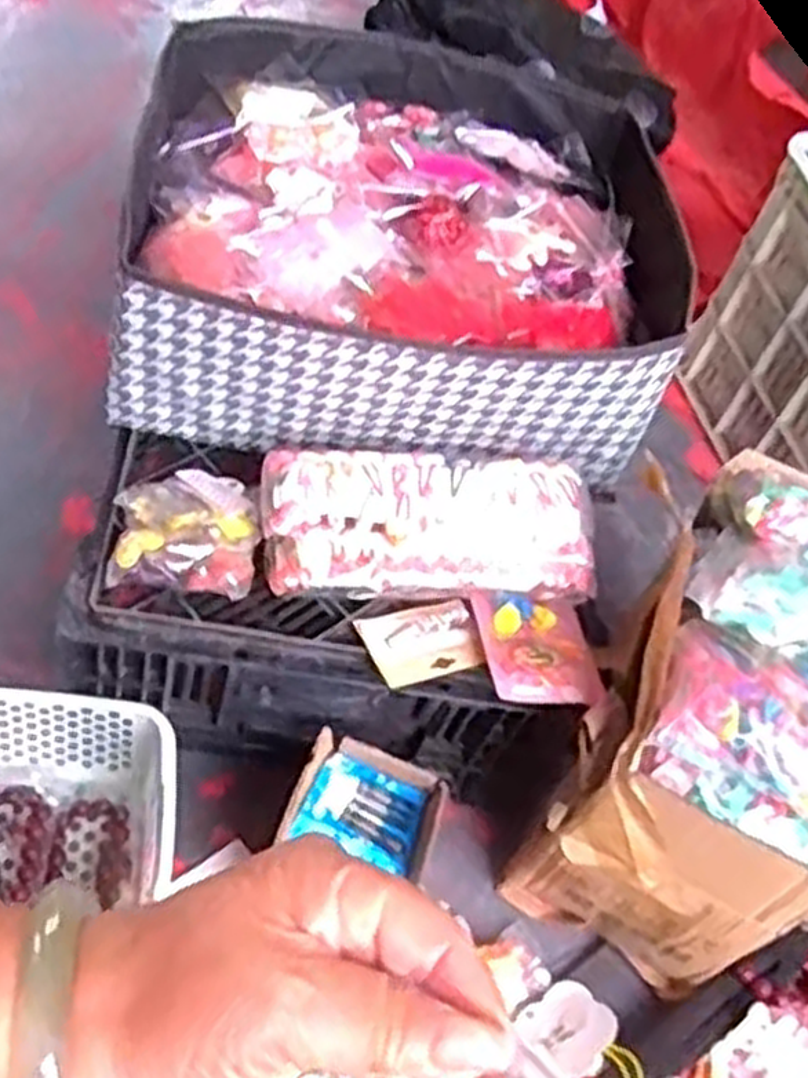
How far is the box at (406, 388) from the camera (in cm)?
84.0
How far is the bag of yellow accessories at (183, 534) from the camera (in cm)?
73.5
